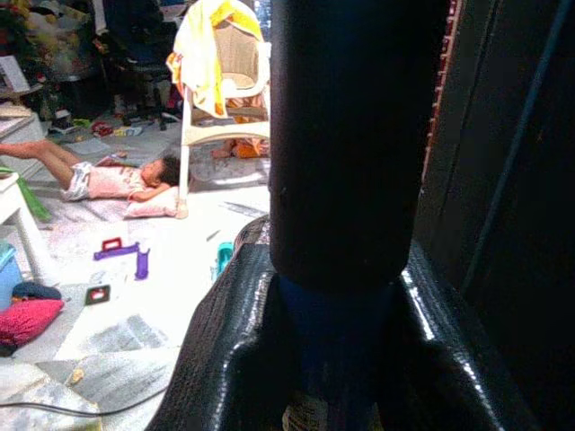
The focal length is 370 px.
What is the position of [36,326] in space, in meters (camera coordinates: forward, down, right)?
(1.031, 0.327, -0.713)

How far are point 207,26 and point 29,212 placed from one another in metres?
1.064

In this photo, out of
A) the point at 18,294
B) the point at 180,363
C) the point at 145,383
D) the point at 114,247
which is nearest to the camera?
the point at 180,363

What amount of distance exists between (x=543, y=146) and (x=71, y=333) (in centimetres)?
122.3

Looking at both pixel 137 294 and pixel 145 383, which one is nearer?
pixel 145 383

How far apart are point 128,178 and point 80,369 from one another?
37.23 inches

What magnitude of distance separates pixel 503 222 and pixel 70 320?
1175mm

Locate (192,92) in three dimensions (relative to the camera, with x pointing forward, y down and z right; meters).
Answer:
(1.554, -0.511, -0.405)

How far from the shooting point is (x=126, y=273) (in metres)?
1.279

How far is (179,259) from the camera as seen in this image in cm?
134.4

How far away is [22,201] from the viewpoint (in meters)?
1.103

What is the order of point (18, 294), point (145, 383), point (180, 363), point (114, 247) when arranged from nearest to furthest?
point (180, 363) < point (145, 383) < point (18, 294) < point (114, 247)

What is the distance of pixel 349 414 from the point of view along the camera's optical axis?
2.80 inches

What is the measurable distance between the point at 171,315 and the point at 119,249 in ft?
1.397

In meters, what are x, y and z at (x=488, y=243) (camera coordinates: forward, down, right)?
(0.616, 0.055, 0.342)

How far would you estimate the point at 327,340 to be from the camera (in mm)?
63

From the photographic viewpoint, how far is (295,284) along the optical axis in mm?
61

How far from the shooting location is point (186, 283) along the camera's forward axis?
124.7 centimetres

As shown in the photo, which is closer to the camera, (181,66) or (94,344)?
(94,344)

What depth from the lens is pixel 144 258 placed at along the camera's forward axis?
4.423ft

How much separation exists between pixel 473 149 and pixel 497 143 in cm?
3.4

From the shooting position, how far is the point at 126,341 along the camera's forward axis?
104.2 centimetres
